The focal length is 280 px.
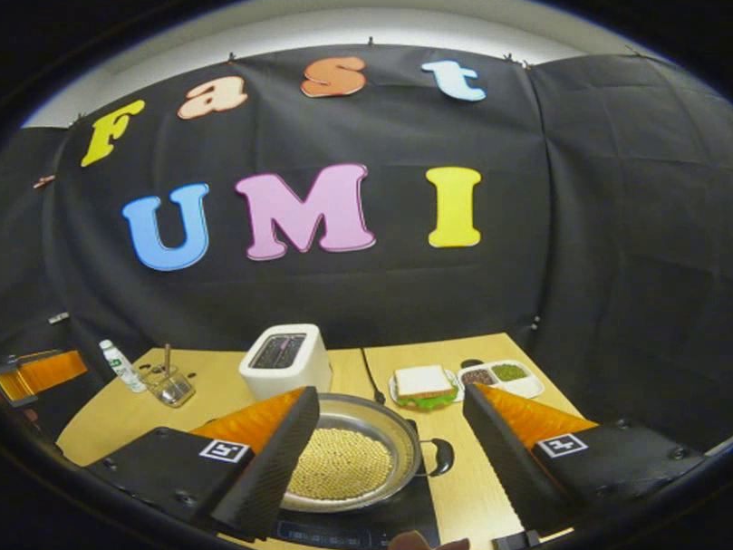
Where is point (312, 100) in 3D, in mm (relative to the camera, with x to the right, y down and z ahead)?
(-164, -563, 590)

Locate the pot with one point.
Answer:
[349,460]

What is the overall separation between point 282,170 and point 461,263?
1.876 ft

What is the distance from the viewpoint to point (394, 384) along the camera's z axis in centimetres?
53.1

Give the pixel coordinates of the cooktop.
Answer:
[359,529]

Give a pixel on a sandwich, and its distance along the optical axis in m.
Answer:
(424,386), 0.474 m

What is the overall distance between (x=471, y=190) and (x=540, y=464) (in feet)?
2.470

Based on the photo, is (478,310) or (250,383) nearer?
(250,383)

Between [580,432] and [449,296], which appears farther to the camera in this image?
[449,296]

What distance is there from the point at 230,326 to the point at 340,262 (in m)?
0.438

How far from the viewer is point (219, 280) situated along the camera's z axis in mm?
742

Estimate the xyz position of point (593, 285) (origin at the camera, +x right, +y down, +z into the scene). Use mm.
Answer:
(709, 18, 633)

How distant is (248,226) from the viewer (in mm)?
700

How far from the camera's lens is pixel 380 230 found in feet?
2.325

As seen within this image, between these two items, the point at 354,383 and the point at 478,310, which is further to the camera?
the point at 478,310

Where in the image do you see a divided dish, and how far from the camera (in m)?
[502, 376], 0.510 m

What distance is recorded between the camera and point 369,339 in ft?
2.638

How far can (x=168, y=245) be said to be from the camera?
0.701 metres

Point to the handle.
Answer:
(440, 458)

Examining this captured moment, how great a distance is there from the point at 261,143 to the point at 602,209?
3.339ft

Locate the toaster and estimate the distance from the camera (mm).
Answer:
(284, 361), 443 mm

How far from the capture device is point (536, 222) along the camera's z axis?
2.356ft

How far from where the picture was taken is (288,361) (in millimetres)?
445
